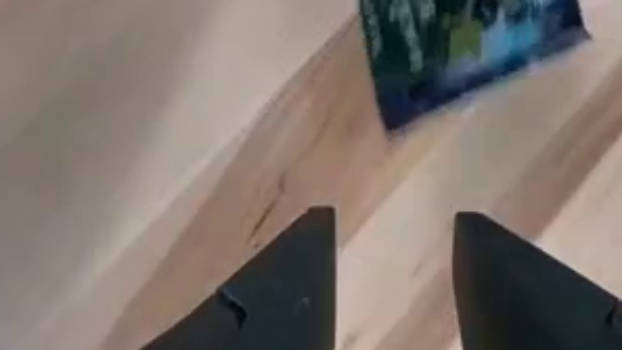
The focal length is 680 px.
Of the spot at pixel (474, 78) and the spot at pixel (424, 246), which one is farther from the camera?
the spot at pixel (424, 246)

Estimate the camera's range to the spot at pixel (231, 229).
0.188 meters

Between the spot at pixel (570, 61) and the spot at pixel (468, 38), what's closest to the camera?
the spot at pixel (468, 38)

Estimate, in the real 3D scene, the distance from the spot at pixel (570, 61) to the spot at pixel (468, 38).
0.063 meters

